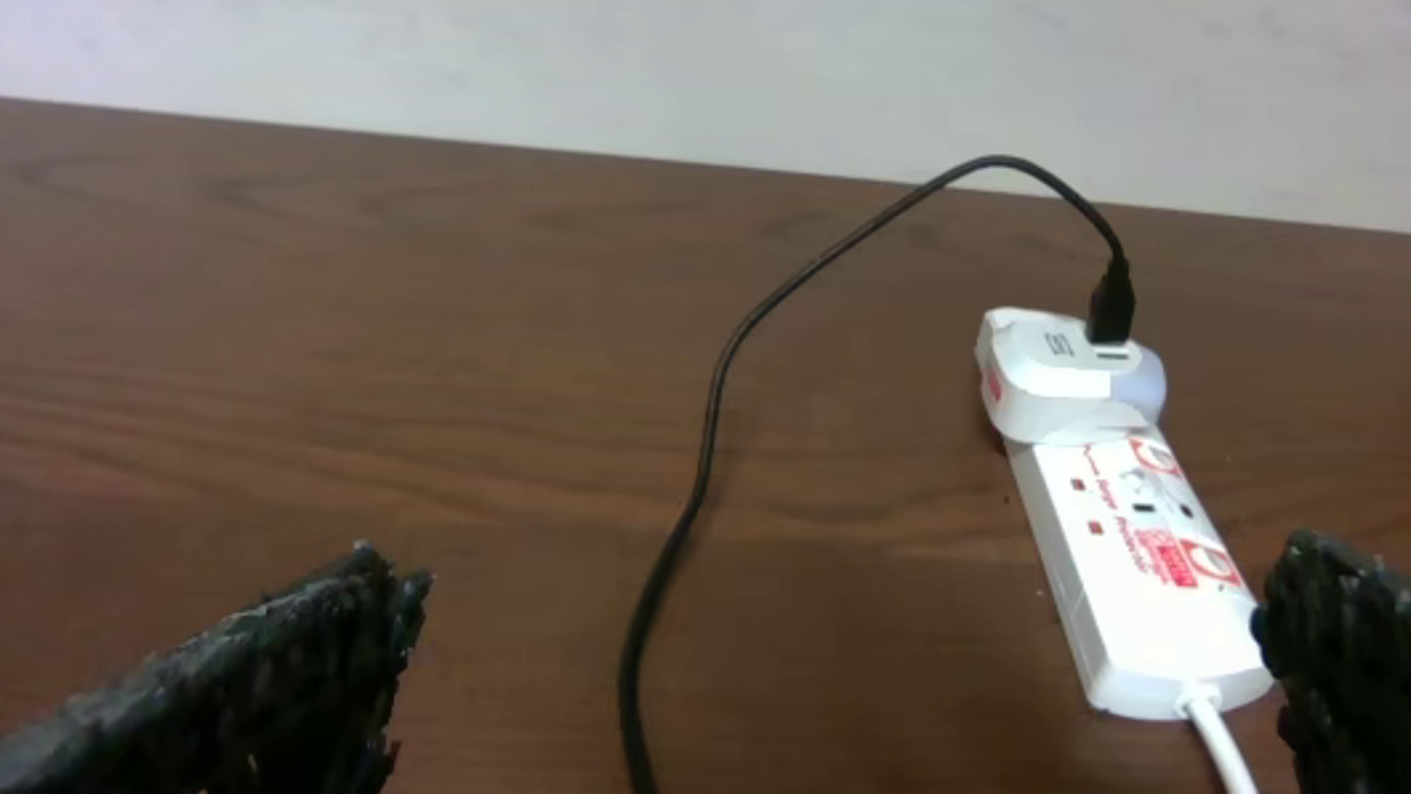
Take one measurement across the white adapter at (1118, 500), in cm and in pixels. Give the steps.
Actual size ≈ 15.7 cm
Edges: (1054, 314), (1196, 722)
Size in pixels = √((1196 - 1054)² + (722 - 314)²) = 432 px
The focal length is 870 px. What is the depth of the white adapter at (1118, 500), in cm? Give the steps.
Depth = focal length × actual size / size in pixels = 870 × 15.7 / 432 = 31.6 cm
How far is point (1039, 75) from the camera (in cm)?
57.6
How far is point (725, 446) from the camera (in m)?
0.368
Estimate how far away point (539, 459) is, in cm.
34.8
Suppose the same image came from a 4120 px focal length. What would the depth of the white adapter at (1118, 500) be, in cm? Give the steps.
Depth = focal length × actual size / size in pixels = 4120 × 15.7 / 432 = 149.7 cm
